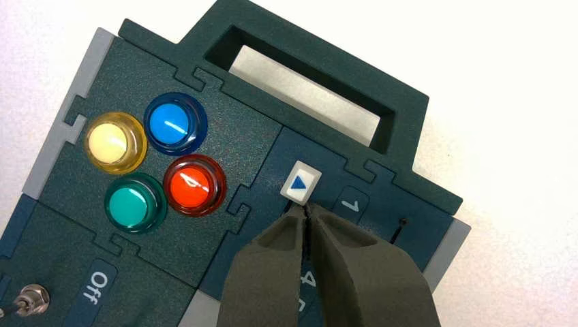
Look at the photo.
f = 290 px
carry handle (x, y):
(309, 61)
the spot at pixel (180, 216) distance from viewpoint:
15.3 cm
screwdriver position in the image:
No screwdriver in this image
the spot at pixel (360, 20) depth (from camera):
22.7 cm
